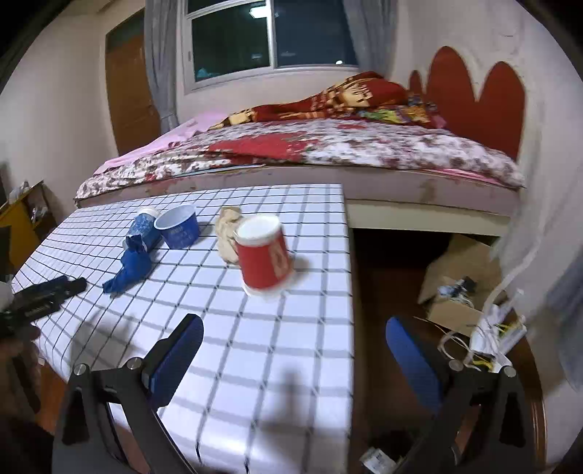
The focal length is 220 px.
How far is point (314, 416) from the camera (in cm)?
14.8
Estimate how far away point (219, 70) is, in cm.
152.2
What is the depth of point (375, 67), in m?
1.294
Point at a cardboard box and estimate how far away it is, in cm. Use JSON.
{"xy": [466, 257], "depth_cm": 70.8}
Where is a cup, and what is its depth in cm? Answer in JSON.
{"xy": [259, 242], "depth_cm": 22.3}
